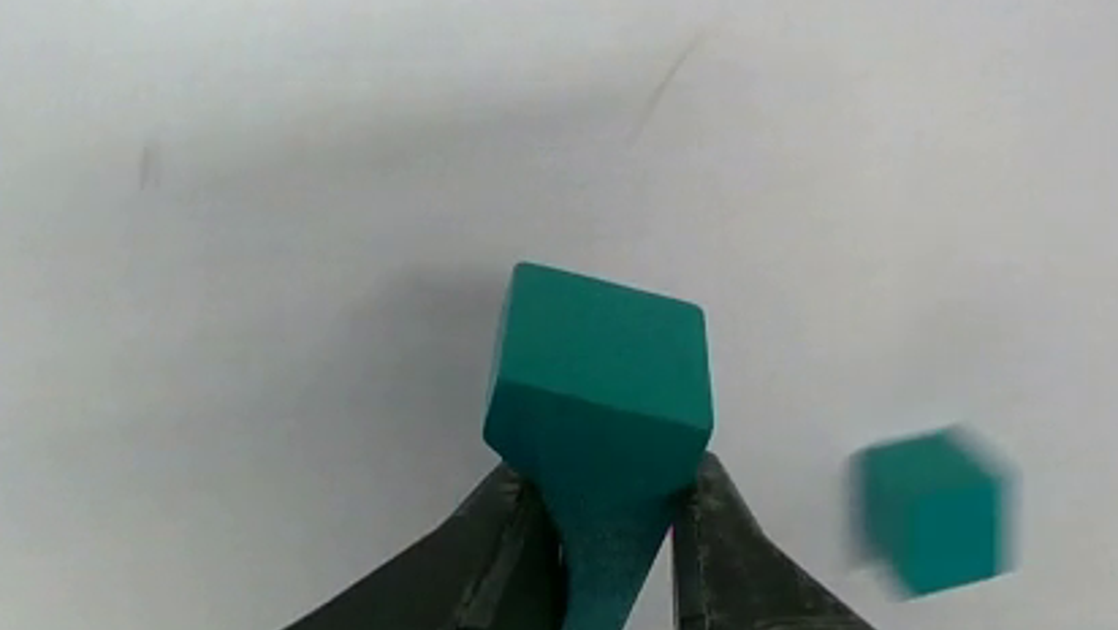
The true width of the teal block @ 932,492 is 3 centimeters.
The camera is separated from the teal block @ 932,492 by 23 centimeters.
